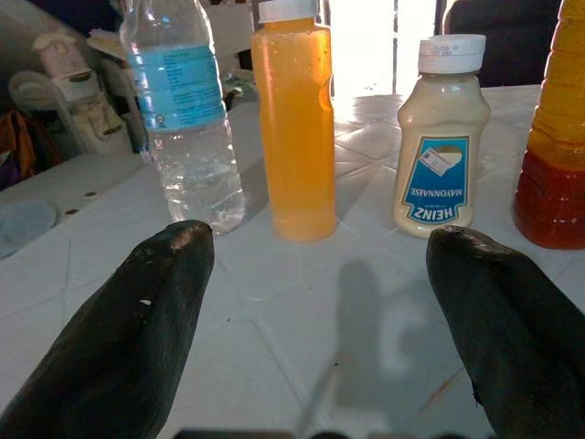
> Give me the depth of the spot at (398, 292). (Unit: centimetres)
22.3
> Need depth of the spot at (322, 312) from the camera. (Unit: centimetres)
21.5
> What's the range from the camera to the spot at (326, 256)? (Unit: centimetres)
26.4
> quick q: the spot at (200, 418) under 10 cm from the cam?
No.
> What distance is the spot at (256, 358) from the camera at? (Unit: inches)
7.5
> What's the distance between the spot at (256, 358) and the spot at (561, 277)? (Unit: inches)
7.4
